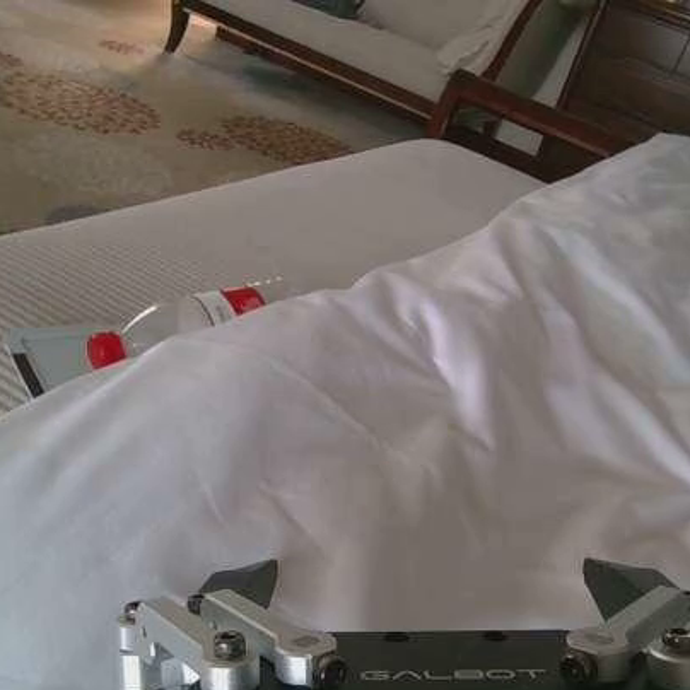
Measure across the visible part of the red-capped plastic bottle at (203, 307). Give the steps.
Real size ~ 18.5 cm
Opposite edges: (87, 352), (280, 278)
Size in pixels = sqrt((280 - 87)**2 + (352 - 278)**2) = 207 px
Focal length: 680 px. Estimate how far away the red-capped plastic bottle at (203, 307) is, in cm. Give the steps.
Depth = focal length * real size / size in pixels = 680 * 18.5 / 207 = 60.8 cm
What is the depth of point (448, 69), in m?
2.82
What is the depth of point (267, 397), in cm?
28.5
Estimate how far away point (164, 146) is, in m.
2.25
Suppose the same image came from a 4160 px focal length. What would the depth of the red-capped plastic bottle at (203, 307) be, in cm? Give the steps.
Depth = focal length * real size / size in pixels = 4160 * 18.5 / 207 = 371.8 cm
